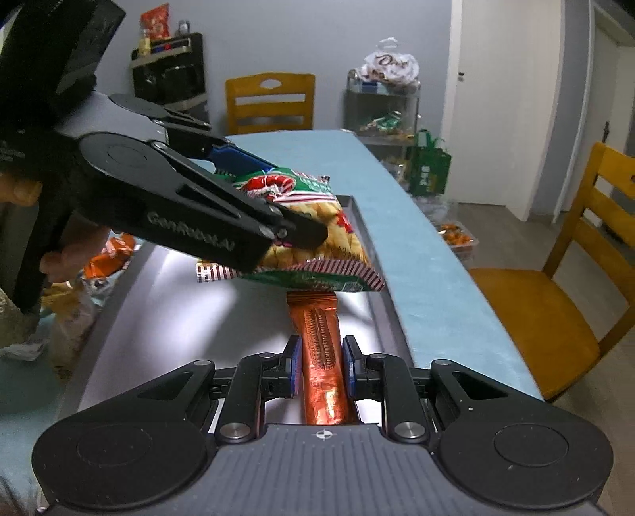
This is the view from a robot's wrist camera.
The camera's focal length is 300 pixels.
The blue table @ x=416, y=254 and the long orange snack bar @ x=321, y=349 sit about 6.8 in from each other.
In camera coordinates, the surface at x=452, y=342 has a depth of 7.6 in.
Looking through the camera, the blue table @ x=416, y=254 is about 10.6 in away.
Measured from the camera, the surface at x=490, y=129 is 59.7 in away.
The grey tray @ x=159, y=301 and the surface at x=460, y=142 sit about 73.2 in from each other.
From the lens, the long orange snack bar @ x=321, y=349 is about 5.2 in away.
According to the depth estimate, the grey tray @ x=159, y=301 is 8.1 in from the camera.
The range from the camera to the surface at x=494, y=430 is 2.0 in.
